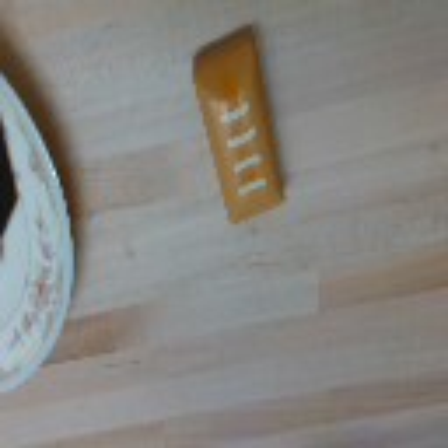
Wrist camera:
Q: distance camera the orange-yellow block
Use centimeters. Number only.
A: 30.1
